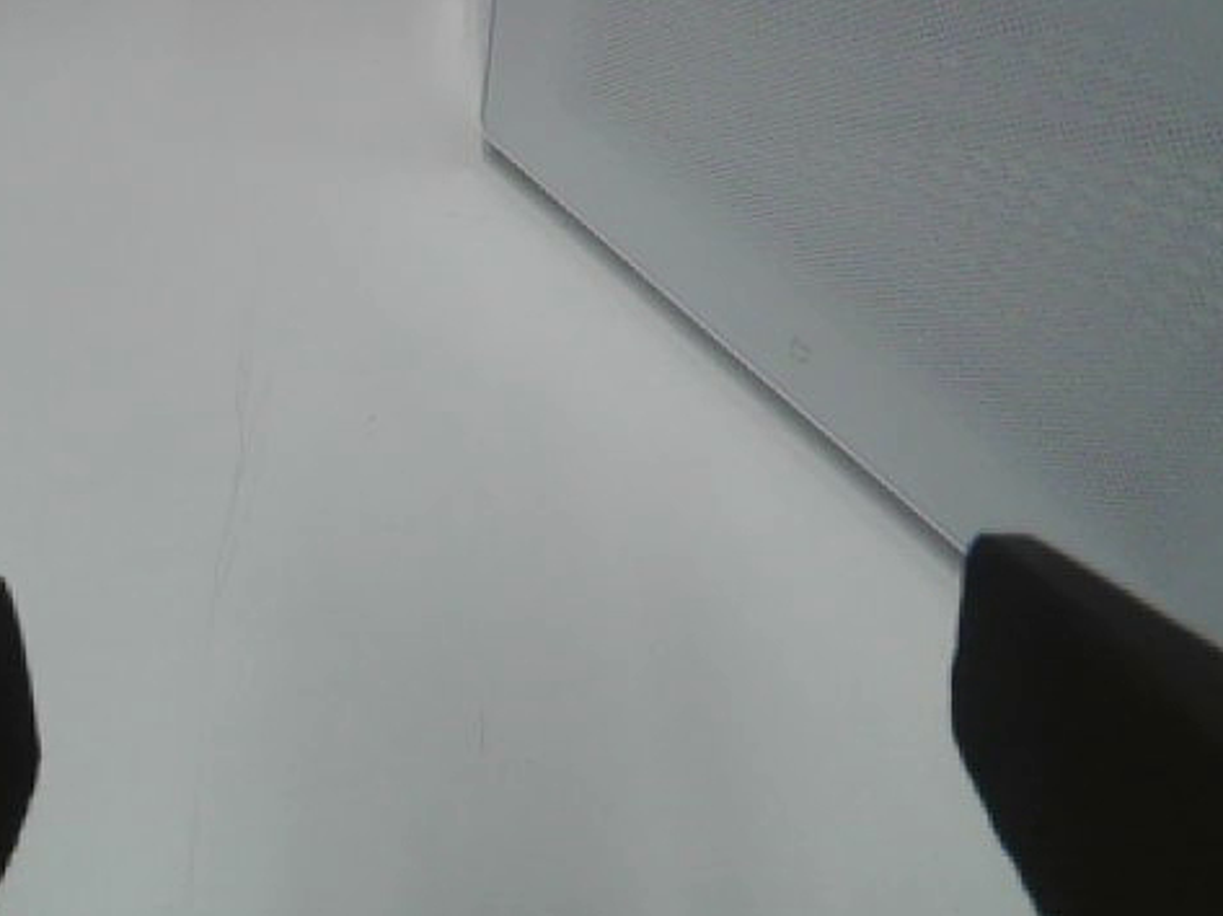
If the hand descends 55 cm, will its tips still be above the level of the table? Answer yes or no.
No
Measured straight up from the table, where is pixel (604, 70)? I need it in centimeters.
7.6 cm
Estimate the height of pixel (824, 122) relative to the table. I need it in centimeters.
11.6 cm
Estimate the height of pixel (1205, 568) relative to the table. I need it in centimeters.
7.1 cm
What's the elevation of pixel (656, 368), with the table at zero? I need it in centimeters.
0.0 cm
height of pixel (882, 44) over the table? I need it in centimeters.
14.9 cm
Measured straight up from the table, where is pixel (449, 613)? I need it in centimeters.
0.0 cm
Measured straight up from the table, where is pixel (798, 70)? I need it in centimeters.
12.5 cm
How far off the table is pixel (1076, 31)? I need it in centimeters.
18.2 cm
